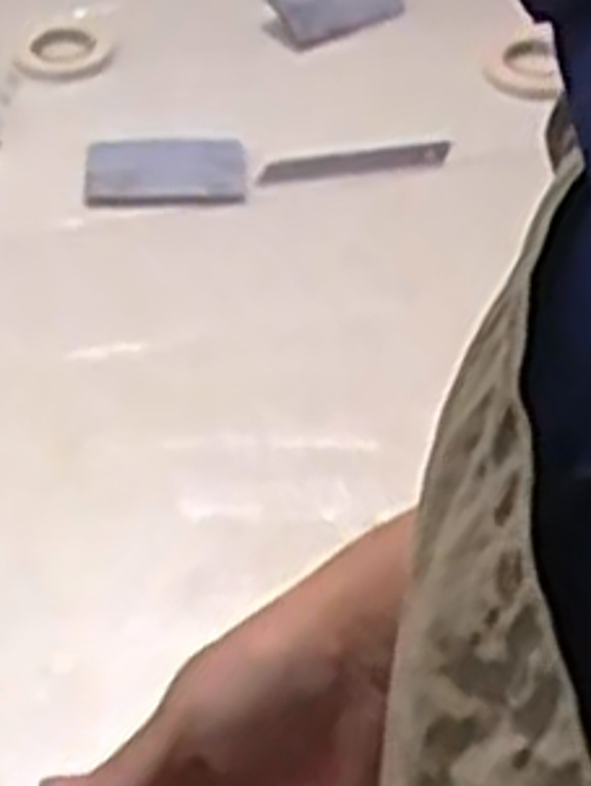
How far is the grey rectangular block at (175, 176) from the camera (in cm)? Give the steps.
Opposite edges: (84, 173), (248, 169)
True size ≈ 8.0 cm
Size in pixels = sqrt((248 - 84)^2 + (173 - 169)^2) = 164 px
Focal length ≈ 1690 px
Distance = focal length * true size / size in pixels = 1690 * 8.0 / 164 = 82.4 cm
